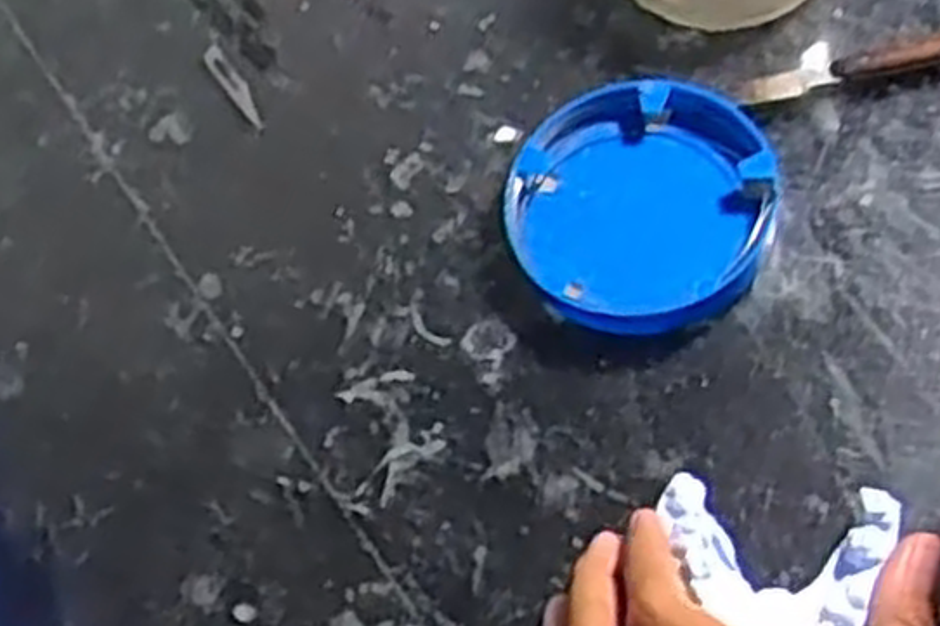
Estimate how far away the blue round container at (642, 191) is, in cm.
39.6
